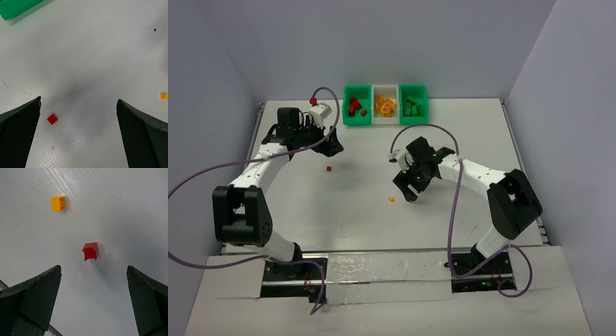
Which way should I jog the tool to line it up with the orange lego seen at (x=58, y=203), left or right? Use a full sentence. -> To center on the orange lego seen at (x=58, y=203), the arm must translate left.
How far forward until the jaws are level with the red curved lego seen at (x=90, y=251) in cm? Use a full sentence. -> The fingertips would draw level with the red curved lego seen at (x=90, y=251) after a forward move of 3.1 centimeters.
how far away is the orange lego seen at (x=58, y=203) from the camera in this shot
(Unit: cm) Use a full sentence. -> Relative to the camera, the orange lego seen at (x=58, y=203) sits at a depth of 15.7 centimeters.
